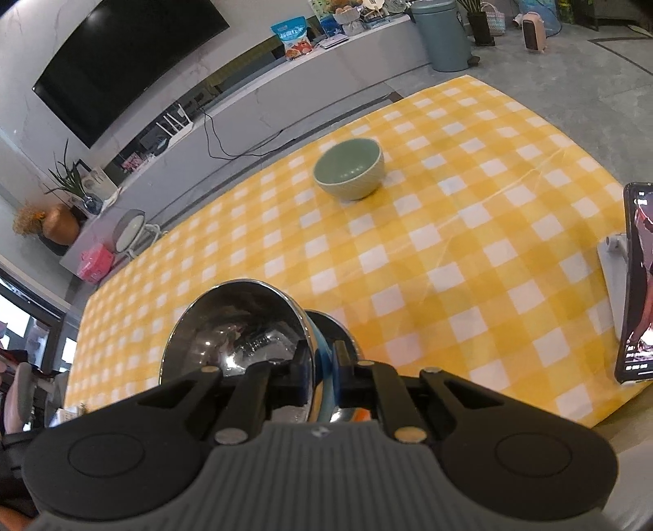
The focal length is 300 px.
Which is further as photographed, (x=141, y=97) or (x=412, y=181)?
(x=141, y=97)

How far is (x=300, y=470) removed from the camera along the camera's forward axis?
0.047m

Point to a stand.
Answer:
[614,282]

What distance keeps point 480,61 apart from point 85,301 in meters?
2.930

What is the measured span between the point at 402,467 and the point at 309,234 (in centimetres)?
36.4

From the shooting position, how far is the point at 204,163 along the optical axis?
156.7 cm

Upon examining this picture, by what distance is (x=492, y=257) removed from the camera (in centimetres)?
26.6

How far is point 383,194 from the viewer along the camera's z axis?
375mm

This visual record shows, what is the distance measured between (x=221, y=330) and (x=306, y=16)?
68.98 inches

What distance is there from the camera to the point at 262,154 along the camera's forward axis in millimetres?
1467

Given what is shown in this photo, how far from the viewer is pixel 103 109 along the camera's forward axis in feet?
4.090

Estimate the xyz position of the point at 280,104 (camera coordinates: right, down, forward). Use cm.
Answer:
(-21.6, -87.7, 140.2)

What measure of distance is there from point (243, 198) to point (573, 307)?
514mm

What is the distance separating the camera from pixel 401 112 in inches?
18.07

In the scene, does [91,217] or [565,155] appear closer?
[565,155]

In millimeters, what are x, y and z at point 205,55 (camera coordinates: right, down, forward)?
(-640, -1203, 1278)

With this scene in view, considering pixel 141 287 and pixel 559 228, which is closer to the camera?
pixel 559 228

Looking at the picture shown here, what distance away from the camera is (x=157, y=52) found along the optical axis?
1111 millimetres
